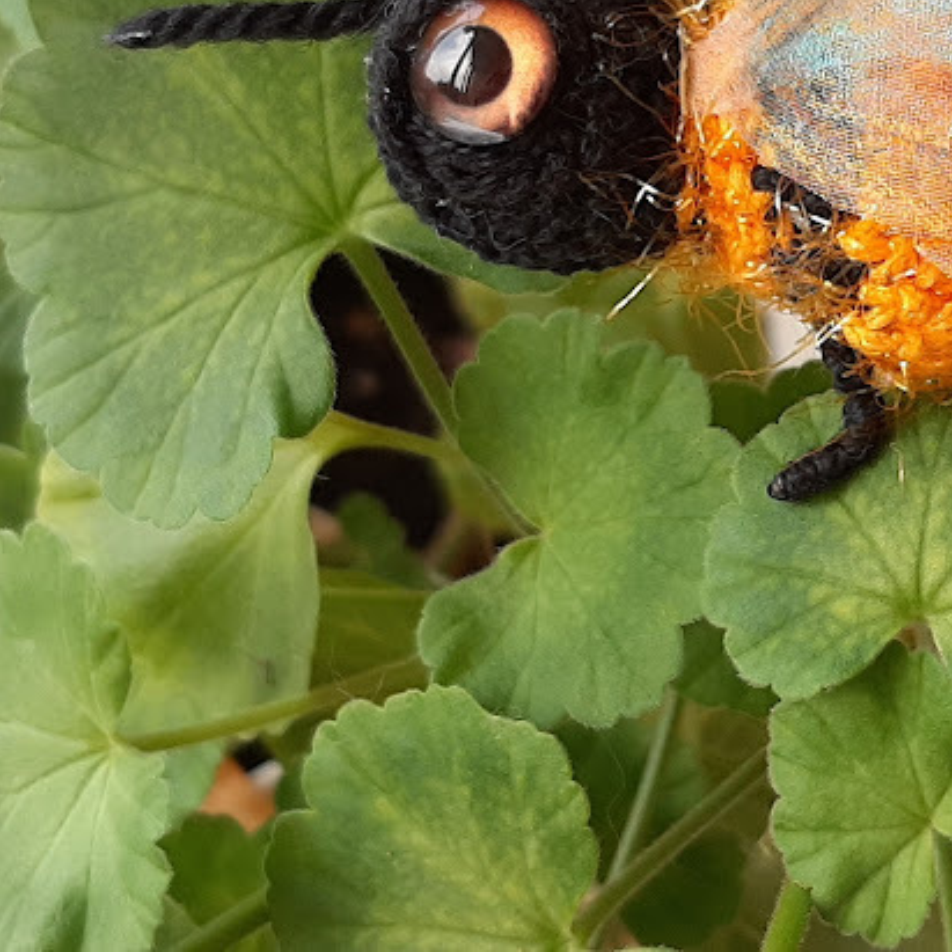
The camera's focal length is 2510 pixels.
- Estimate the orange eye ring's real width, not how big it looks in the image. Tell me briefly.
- It measures about 1.1 centimetres.
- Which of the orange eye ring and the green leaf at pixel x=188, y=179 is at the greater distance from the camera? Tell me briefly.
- That would be the green leaf.
